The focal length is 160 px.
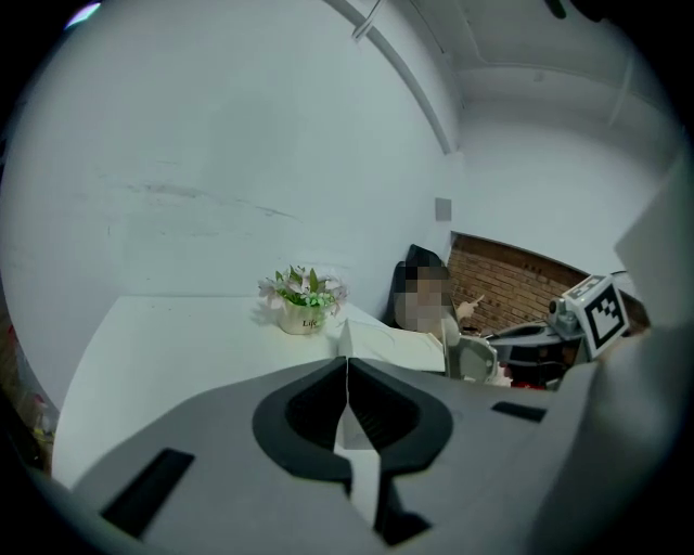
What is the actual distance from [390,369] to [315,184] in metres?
0.609

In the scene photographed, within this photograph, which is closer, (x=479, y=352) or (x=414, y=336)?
(x=479, y=352)

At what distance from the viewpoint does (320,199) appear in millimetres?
569

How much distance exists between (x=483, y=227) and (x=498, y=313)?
83.4cm

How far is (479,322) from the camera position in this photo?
1.330 meters

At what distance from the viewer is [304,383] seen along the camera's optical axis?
0.236 ft

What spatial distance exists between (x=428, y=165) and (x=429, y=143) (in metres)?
0.178

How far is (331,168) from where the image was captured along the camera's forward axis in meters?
0.550

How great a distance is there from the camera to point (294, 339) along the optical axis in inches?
14.85

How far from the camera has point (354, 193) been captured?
0.666 m

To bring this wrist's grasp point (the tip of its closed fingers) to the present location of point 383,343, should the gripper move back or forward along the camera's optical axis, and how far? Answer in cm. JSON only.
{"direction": "forward", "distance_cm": 22.8}

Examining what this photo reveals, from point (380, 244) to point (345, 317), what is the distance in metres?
0.512

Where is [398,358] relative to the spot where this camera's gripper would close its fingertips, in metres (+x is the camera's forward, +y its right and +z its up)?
(0.186, 0.093, -0.104)

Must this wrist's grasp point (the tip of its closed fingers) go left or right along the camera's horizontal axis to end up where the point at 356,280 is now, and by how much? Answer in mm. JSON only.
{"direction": "right", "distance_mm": 39}

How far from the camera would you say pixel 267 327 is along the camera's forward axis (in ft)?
1.258

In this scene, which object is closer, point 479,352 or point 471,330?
point 479,352

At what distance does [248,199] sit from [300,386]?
1.688ft

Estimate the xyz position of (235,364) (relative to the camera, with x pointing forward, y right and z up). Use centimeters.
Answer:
(24.4, -20.3, -15.7)

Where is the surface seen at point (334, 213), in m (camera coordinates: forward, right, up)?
(0.633, -0.052, 0.265)

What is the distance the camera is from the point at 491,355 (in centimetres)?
15.1

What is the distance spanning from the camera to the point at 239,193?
38.3 centimetres

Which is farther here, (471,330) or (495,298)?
(495,298)

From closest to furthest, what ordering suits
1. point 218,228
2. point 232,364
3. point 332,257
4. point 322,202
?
point 232,364 → point 218,228 → point 322,202 → point 332,257

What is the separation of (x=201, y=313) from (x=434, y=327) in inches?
39.06

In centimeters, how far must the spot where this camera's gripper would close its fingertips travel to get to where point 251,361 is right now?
26.9

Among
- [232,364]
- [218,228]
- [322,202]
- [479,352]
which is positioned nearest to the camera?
[479,352]

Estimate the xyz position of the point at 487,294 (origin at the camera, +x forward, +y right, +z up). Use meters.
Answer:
(1.300, 1.355, -0.153)
